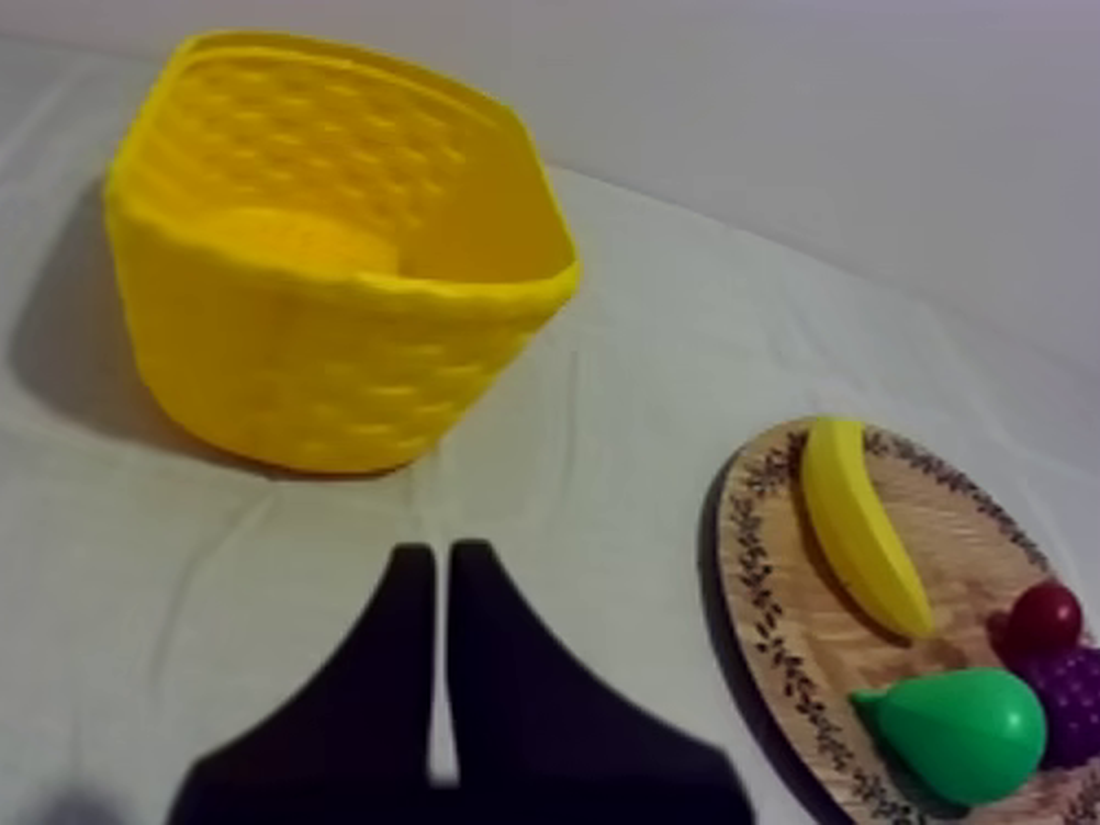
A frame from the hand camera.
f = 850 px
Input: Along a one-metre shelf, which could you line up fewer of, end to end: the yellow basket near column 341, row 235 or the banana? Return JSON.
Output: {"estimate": "the yellow basket"}
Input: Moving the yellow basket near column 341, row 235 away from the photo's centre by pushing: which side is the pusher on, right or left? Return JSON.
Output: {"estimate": "right"}
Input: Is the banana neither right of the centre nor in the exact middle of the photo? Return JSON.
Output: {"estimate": "no"}
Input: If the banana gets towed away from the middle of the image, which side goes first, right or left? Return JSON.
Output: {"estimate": "right"}
